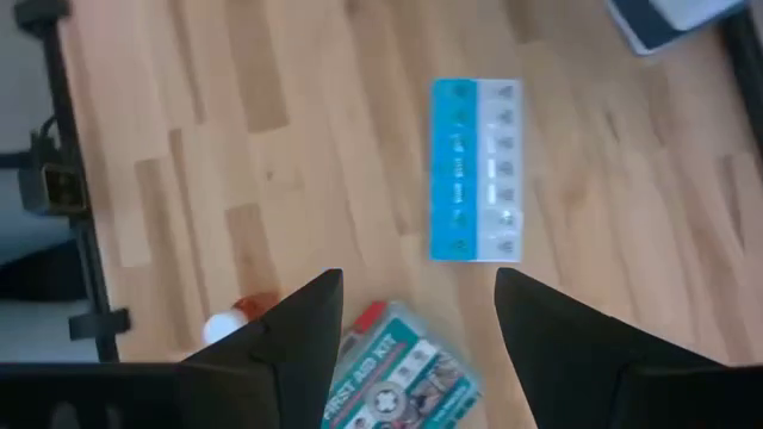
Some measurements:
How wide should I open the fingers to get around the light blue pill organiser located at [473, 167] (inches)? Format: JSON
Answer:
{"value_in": 3.6}
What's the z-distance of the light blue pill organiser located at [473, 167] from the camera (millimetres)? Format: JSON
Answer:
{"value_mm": 387}
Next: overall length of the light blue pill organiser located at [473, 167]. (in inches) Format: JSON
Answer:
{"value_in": 7.3}
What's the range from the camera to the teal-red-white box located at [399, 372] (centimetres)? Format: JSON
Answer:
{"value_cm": 35.7}
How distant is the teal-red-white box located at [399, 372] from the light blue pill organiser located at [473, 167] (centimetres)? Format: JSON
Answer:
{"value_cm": 20.9}
